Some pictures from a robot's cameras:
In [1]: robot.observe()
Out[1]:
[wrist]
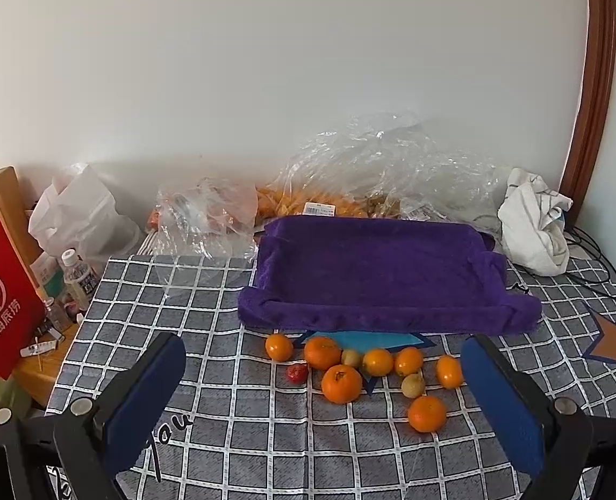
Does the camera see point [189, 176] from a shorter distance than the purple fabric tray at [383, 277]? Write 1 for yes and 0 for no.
0
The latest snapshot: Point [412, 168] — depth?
23.6 inches
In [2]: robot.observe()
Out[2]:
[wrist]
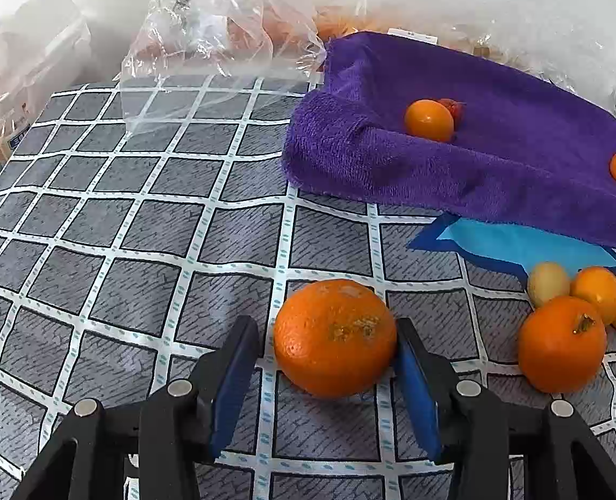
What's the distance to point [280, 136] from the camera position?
7.9 inches
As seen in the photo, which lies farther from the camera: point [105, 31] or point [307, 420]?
Point [105, 31]
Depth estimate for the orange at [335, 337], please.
3.8 inches
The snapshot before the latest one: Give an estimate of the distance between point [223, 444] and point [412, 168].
21.7 inches
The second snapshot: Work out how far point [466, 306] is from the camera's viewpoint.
5.2 inches
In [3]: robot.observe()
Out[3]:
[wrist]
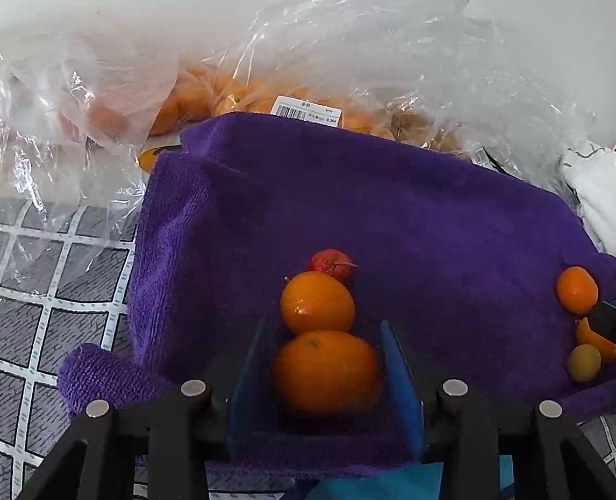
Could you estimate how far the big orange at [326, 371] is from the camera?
4.1 inches
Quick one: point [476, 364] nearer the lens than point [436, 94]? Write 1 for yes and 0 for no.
1
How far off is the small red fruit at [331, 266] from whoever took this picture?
6.3 inches
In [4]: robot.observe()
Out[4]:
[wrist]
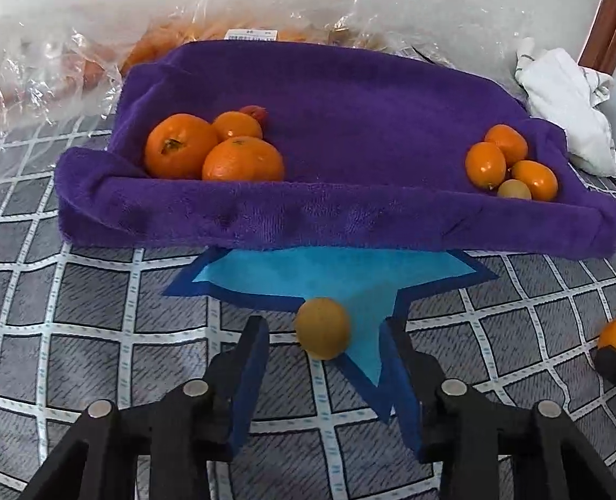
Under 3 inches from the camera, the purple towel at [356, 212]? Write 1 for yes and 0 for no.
0
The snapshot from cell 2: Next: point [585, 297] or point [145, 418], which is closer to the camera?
Point [145, 418]
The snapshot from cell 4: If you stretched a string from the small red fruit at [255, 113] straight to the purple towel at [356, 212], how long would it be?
4.2 inches
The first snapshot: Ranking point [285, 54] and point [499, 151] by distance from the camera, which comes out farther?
Point [499, 151]
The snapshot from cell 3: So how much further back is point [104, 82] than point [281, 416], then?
2.3 inches
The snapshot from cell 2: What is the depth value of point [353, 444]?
3.8 inches
